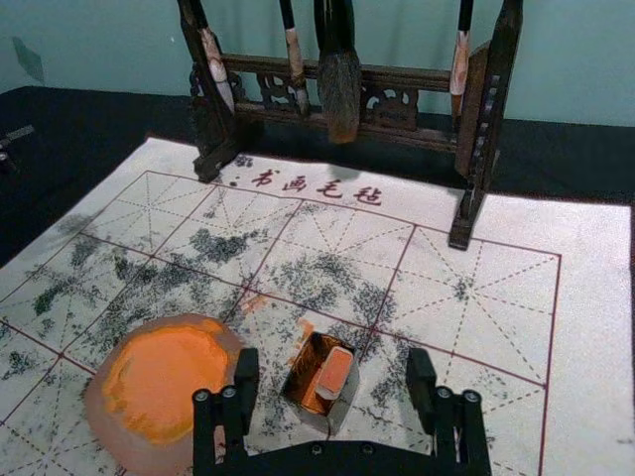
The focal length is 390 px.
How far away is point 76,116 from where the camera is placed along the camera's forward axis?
549 mm

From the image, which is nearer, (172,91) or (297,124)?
(297,124)

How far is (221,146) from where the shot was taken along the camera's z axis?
0.391 m

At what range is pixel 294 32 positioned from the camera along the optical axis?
270 millimetres

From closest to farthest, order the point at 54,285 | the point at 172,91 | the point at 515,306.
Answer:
the point at 515,306, the point at 54,285, the point at 172,91

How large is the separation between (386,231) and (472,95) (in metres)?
0.112

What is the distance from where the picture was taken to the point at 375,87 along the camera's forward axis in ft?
0.923

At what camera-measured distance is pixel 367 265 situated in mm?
285

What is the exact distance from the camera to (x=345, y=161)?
373 millimetres

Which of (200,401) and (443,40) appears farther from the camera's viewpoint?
(443,40)

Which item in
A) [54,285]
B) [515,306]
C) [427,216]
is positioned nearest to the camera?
[515,306]

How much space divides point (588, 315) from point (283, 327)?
189 millimetres

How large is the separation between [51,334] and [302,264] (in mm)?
196

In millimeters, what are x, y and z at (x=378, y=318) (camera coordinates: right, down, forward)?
(41, 53, 255)

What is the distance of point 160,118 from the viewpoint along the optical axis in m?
0.500

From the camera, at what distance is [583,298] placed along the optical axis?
240 mm

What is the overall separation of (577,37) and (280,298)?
1.036ft

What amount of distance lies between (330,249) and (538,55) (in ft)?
0.808

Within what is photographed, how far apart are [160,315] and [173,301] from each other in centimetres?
1.3

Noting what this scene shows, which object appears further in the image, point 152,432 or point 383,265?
point 383,265

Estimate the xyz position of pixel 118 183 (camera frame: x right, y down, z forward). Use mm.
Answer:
(-210, -58, 416)

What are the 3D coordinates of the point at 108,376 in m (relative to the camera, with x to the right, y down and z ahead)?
(-0.130, 0.087, 0.244)

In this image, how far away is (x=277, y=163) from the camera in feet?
1.285
